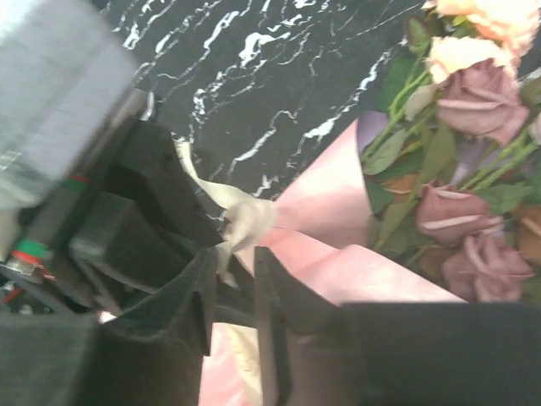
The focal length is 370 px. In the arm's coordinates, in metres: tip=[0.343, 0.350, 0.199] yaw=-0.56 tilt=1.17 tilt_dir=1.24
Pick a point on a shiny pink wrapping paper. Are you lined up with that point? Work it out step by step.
Shiny pink wrapping paper: at (314, 240)
Where the gripper would land if lowered straight down: (337, 274)
Gap right in the picture ≈ 0.002 m
Gap up in the picture ≈ 0.019 m
Picture right, in the arm's axes = (cos(yaw), sin(yaw)) = (cos(-0.56), sin(-0.56)) = (0.847, -0.531)
Picture up, in the arm's axes = (-sin(yaw), cos(yaw)) = (0.531, 0.847)
Move = gap right × picture right + gap up × picture up = 0.002 × (0.847, -0.531) + 0.019 × (0.531, 0.847) = (0.012, 0.015) m
Goal = tip + move = (0.343, 0.350) + (0.012, 0.015) = (0.355, 0.365) m
Length of the move = √(0.012² + 0.015²) = 0.019 m
Lined up (within 0.02 m)? 0.019 < 0.02, so yes
